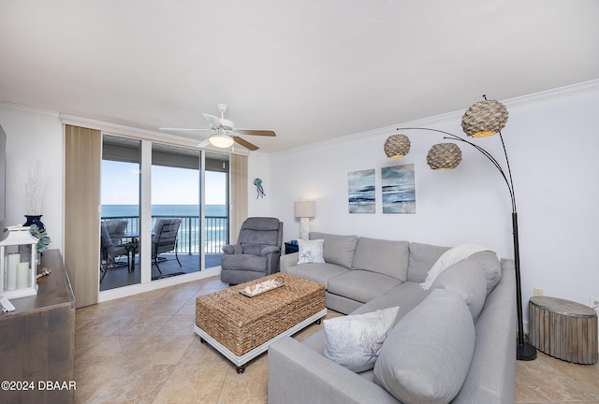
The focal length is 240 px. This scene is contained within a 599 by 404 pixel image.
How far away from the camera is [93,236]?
320 centimetres

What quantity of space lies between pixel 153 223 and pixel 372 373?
152 inches

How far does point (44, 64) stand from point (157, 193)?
2201 mm

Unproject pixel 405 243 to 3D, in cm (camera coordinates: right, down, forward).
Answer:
(136, 53, 303)

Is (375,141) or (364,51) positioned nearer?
(364,51)

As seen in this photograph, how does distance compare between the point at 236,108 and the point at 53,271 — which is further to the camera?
the point at 236,108

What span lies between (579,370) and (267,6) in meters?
3.48

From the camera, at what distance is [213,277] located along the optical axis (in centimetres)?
440

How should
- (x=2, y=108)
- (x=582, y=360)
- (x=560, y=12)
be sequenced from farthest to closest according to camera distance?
(x=2, y=108), (x=582, y=360), (x=560, y=12)

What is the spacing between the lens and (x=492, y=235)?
8.77 ft

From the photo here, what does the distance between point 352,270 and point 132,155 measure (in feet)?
12.1

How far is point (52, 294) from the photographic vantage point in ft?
5.15

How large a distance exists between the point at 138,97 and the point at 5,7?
1.14 metres

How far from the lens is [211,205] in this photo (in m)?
4.53

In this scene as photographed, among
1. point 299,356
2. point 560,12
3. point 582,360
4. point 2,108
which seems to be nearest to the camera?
point 299,356

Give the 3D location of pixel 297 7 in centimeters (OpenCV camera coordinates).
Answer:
(-1, -110, 134)

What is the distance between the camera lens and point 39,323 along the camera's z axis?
135 cm

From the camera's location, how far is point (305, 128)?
3523mm

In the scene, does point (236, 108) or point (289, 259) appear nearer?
point (236, 108)

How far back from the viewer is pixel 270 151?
508cm

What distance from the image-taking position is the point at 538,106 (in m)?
2.42

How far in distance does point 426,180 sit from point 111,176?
4.40 m

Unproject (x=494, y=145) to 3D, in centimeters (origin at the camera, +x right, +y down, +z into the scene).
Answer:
(217, -63, 264)
